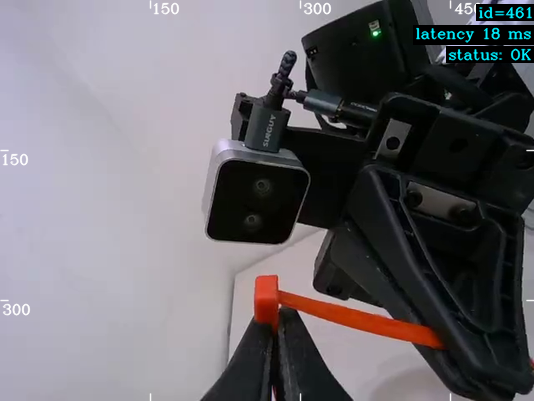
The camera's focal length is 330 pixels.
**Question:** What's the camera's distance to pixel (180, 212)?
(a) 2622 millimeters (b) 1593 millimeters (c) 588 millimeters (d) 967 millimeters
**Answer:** (d)

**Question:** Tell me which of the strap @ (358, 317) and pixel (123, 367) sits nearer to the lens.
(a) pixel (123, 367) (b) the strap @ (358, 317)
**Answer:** (b)

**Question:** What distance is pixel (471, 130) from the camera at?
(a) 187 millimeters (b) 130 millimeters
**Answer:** (b)

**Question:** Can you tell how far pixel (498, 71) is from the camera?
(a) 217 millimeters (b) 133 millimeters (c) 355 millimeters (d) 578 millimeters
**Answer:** (a)

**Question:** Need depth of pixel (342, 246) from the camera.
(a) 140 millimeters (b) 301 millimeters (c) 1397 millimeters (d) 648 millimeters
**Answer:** (a)

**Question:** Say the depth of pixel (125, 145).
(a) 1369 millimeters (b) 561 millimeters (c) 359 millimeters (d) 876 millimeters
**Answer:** (d)

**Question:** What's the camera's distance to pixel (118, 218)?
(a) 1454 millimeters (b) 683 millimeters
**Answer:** (b)

